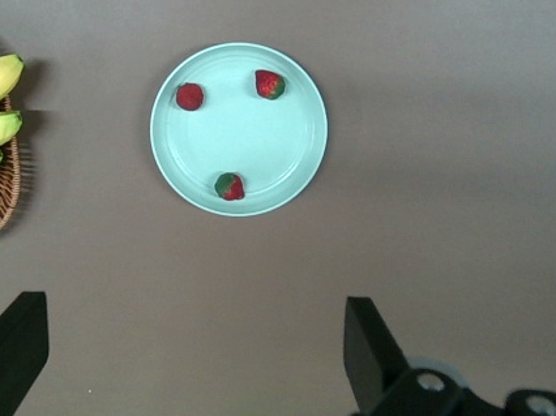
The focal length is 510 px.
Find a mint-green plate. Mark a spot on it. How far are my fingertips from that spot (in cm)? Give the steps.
Where the fingertips would meet: pixel (196, 325), depth ≈ 16.4 cm
Mint-green plate: pixel (266, 141), depth ≈ 58.9 cm
Ahead = object depth - fingertip depth = 58.9 - 16.4 = 42.5 cm
Right of the fingertips ≈ 5.5 cm
Down from the fingertips ≈ -5.4 cm
Distance = √(ahead² + right² + down²) = √(42.5² + 5.5² + (-5.4)²) = 43.2 cm
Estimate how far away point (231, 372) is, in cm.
65.6
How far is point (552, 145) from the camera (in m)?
0.59
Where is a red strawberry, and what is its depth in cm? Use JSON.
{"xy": [191, 95], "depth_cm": 55.9}
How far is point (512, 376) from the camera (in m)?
0.65
